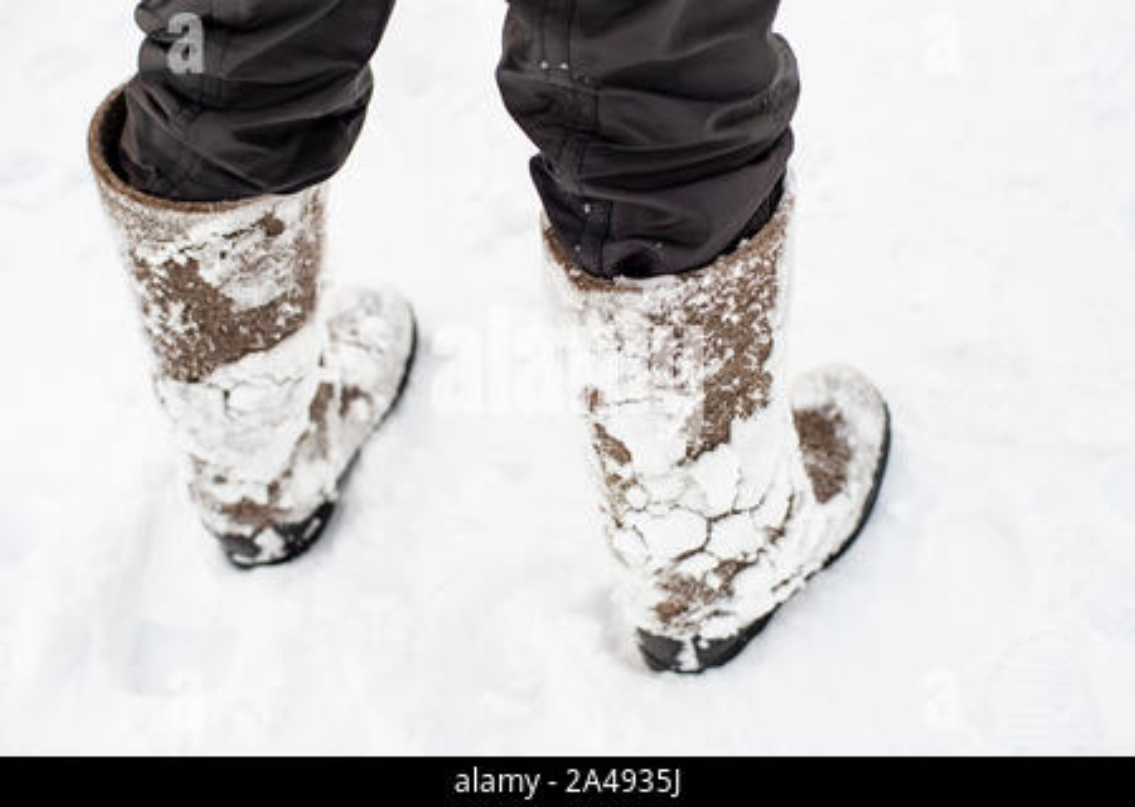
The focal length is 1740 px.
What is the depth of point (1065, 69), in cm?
164.6
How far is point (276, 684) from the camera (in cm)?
137.6
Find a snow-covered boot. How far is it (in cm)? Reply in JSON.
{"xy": [717, 445], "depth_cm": 119.5}
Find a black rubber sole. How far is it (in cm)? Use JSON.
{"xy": [740, 641], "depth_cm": 135.1}
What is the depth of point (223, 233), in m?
1.194
